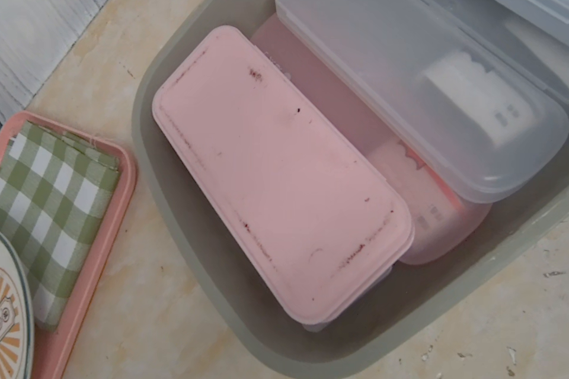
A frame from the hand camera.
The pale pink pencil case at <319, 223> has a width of 0.089 meters.
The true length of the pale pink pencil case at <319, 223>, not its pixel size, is 0.195 meters.
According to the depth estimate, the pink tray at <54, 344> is 0.350 meters from the camera.
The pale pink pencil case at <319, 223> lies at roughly 0.231 meters from the camera.
